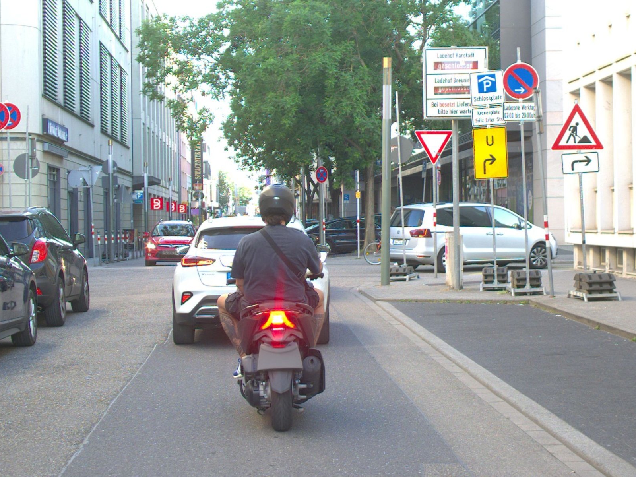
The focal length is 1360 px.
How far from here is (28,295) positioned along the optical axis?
14.8m

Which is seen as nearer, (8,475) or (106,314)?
(8,475)

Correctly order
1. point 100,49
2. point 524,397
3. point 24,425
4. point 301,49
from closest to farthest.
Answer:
1. point 24,425
2. point 524,397
3. point 301,49
4. point 100,49

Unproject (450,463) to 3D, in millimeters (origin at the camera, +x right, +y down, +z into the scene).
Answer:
(823, 1395, 8488)

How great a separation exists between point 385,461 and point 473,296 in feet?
47.8

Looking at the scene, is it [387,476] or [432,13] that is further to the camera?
[432,13]

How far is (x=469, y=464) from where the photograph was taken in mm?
8502

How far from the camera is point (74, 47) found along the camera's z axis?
165ft

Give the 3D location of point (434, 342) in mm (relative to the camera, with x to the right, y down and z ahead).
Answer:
(1418, 1259, 16558)

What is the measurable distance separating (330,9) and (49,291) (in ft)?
84.5

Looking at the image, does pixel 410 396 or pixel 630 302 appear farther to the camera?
pixel 630 302

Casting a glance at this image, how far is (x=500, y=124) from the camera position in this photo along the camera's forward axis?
77.7ft

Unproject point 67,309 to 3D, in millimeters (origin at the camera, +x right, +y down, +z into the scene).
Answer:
(-3378, 953, 18379)

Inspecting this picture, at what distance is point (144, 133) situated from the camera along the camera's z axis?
7774cm

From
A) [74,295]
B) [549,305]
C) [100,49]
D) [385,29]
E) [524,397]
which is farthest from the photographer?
[100,49]

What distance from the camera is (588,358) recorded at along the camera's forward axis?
14093mm

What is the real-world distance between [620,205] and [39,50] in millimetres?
22948

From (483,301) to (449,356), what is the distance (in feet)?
22.9

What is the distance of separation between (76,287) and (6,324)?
546 centimetres

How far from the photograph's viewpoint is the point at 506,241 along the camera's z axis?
3375 centimetres

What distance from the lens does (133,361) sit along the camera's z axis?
1405 cm

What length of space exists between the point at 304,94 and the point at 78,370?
2910 centimetres

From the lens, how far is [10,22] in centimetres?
4325
